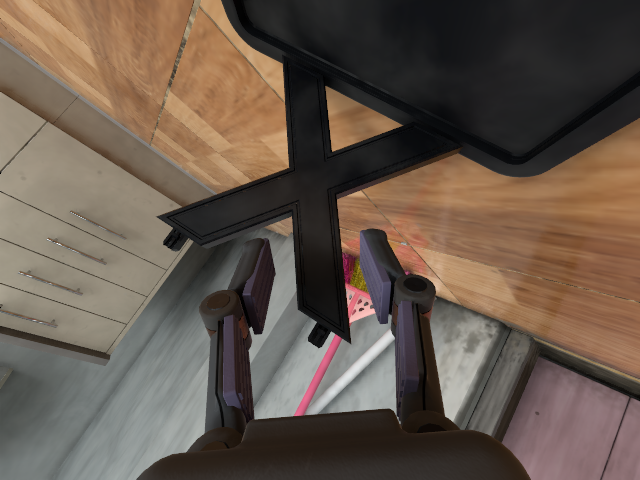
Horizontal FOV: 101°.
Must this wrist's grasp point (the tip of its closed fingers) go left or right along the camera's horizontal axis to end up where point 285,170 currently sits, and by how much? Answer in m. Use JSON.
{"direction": "left", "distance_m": 0.021}

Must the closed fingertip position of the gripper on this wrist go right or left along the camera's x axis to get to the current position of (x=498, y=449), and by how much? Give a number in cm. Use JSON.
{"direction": "right", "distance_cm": 3.2}

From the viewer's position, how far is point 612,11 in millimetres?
93

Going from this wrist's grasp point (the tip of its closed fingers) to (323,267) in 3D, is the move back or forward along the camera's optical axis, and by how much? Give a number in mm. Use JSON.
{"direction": "forward", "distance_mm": 21}

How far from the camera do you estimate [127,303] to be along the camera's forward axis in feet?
3.905

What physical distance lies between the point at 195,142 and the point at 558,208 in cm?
70.3

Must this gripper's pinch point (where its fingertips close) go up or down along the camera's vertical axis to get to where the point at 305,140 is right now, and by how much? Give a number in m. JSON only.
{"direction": "up", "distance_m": 0.080}

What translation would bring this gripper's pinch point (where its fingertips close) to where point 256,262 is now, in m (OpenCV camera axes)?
(-0.028, -0.003, -0.014)

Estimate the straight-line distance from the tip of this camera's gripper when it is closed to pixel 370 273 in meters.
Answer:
0.029

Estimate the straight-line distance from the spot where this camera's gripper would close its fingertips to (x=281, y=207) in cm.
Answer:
5.1

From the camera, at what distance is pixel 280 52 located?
19.1 cm

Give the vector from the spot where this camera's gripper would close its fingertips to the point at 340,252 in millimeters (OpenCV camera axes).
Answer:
(14, -6, 22)

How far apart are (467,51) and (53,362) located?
229.9 cm

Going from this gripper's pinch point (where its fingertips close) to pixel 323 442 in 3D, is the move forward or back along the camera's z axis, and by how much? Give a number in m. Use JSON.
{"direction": "back", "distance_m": 0.086}

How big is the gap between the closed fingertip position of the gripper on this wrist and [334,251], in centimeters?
2.7

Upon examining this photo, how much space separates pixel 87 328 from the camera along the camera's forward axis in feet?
3.696

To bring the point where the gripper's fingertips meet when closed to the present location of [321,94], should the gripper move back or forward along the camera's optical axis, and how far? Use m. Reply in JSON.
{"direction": "forward", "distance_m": 0.046}

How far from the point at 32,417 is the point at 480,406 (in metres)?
2.340

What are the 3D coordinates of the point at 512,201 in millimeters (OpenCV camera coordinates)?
(160, -32, 219)

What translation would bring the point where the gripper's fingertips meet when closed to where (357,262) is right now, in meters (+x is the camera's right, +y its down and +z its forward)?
(0.107, 0.050, 0.606)
